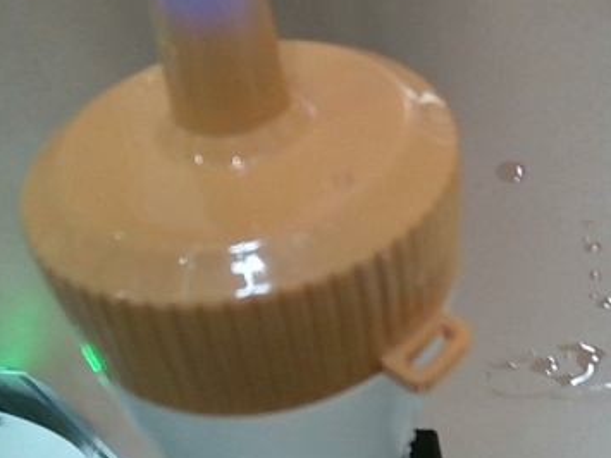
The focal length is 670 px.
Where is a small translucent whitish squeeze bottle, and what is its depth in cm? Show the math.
Location: (240, 219)
Opposite edges: (27, 231), (457, 209)
Apparent span = sqrt((457 - 27)^2 + (231 - 209)^2) = 431 px
Actual span ≈ 5.1 cm
Distance = focal length * actual span / apparent span = 670 * 5.1 / 431 = 7.9 cm
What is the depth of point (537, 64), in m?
0.26
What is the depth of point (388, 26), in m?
0.26
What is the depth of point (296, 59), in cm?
9.6
